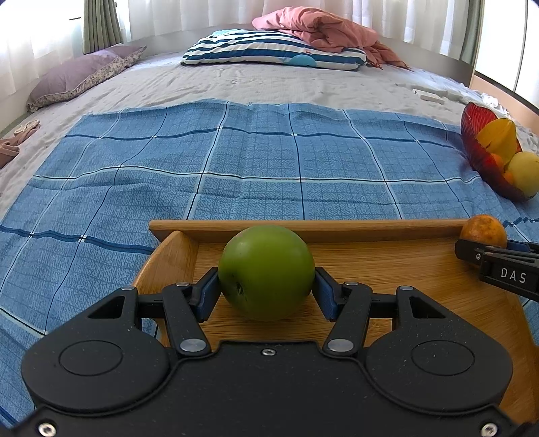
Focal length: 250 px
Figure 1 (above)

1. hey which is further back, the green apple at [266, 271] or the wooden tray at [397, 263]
the wooden tray
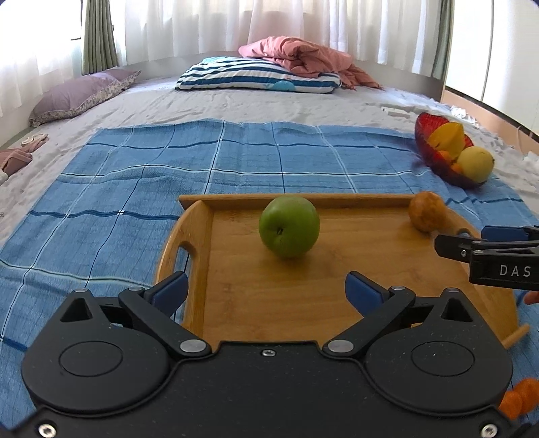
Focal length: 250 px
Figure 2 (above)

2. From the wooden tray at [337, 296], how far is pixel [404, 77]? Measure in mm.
1789mm
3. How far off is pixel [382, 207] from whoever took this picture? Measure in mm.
318mm
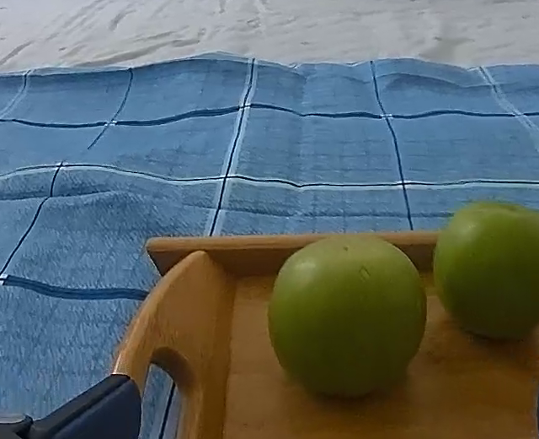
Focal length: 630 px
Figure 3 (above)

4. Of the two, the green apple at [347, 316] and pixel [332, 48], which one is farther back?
pixel [332, 48]
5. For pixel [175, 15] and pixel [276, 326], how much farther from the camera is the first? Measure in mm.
608mm
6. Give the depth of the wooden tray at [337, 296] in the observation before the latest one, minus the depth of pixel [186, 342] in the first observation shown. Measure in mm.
153mm
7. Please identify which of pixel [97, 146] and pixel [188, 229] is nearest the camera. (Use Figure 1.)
pixel [188, 229]
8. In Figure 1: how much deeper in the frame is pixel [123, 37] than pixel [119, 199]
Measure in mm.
794mm
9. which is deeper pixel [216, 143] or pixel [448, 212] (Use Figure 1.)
pixel [216, 143]
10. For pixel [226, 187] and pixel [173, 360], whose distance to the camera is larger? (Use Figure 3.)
pixel [226, 187]
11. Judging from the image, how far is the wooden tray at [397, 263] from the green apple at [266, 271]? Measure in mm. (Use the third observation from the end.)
132mm
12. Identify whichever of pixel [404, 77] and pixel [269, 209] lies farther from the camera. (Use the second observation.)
pixel [404, 77]
